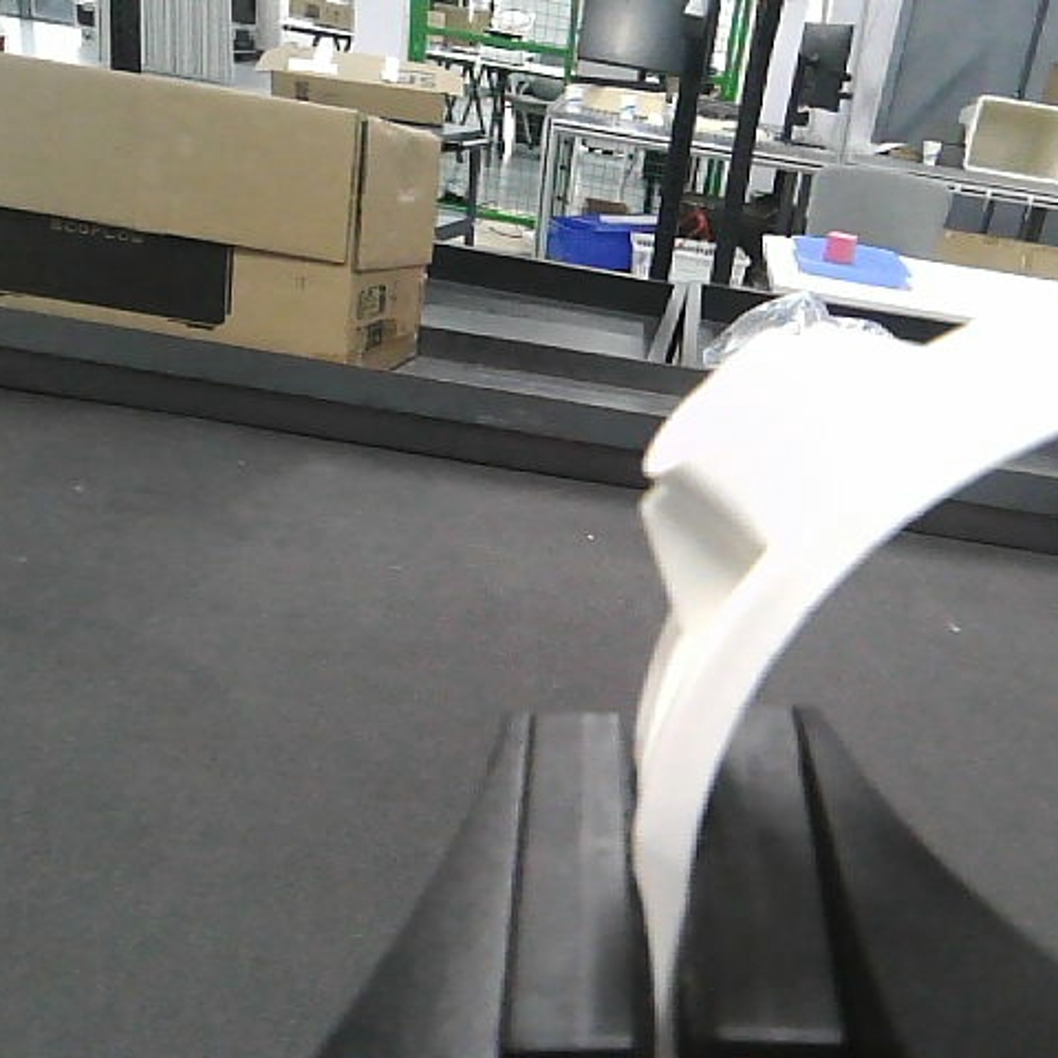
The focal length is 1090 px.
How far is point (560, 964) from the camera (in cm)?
7.6
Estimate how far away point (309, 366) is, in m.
0.981
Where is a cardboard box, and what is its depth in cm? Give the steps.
Position in the image: (199, 210)
Edge pixels: (164, 330), (205, 87)
Span in the image = sqrt((205 - 164)^2 + (330 - 87)^2) = 246 px
Physical span ≈ 22.0 cm
Distance from the camera = focal length * physical span / span in the image = 1090 * 22.0 / 246 = 97.5 cm
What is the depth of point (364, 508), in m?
0.903
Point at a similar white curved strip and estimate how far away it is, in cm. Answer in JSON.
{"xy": [816, 441], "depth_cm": 8.6}
